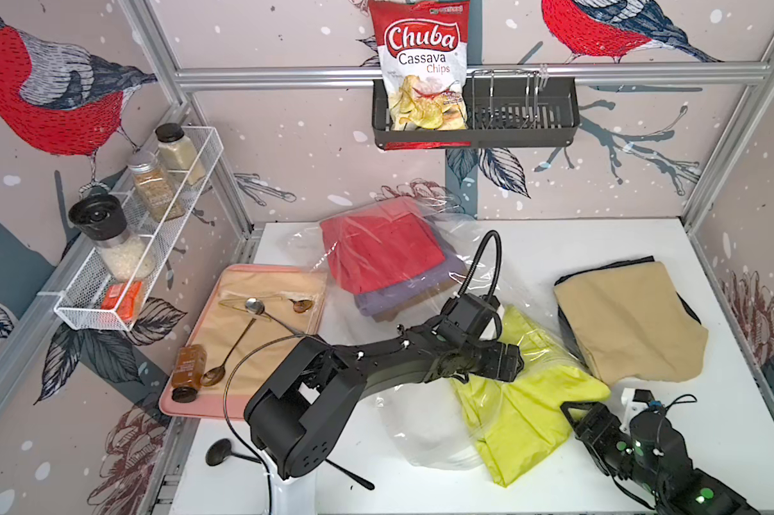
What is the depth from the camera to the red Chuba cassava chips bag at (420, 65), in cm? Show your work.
Actual size ≈ 22.9 cm
Edges: (420, 0), (420, 130)
Size in the image = 130 − 0 = 130 px
Focal length ≈ 470 px
Depth = focal length × actual size / size in the image = 470 × 22.9 / 130 = 82.8 cm
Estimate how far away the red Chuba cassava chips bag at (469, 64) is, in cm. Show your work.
Actual size ≈ 22.8 cm
Edges: (467, 129), (471, 0)
Size in the image = √((471 − 467)² + (129 − 0)²) = 129 px
Depth = focal length × actual size / size in the image = 470 × 22.8 / 129 = 83.1 cm
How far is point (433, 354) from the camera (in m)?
0.657
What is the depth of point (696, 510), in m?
0.611
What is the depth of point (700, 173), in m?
1.168
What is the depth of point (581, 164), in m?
1.183
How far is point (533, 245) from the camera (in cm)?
123.5
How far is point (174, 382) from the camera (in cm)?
92.2
